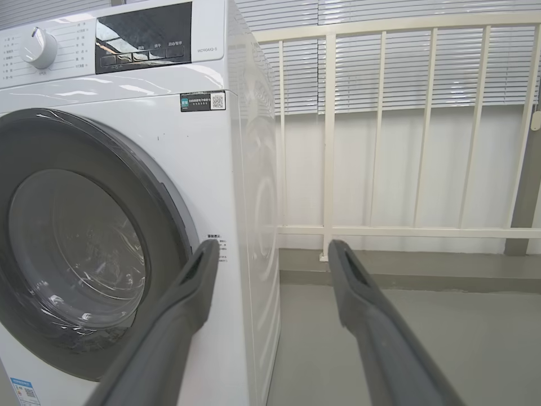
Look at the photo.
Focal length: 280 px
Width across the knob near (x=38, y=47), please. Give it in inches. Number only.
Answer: 2.0
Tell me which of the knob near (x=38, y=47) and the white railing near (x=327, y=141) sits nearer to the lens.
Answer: knob
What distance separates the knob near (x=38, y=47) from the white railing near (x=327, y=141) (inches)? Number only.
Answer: 41.8
